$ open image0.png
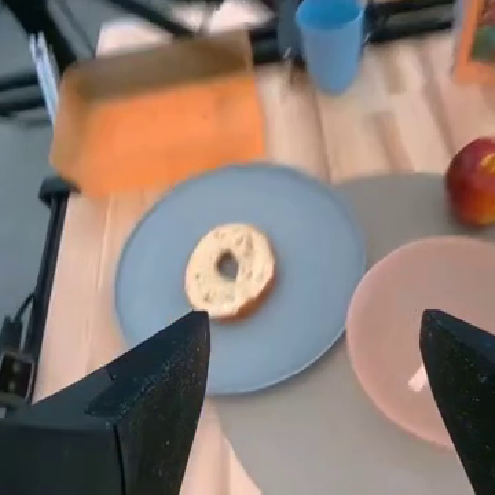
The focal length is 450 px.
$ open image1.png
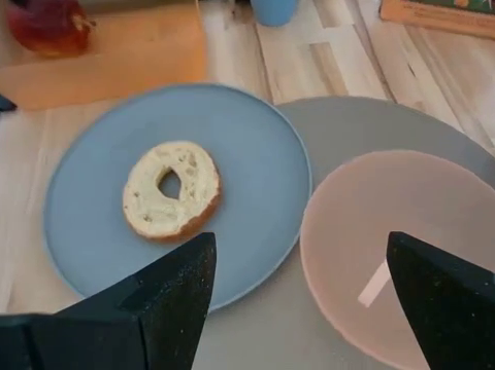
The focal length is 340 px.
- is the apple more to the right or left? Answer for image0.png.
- Right
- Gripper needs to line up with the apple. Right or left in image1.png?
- Left
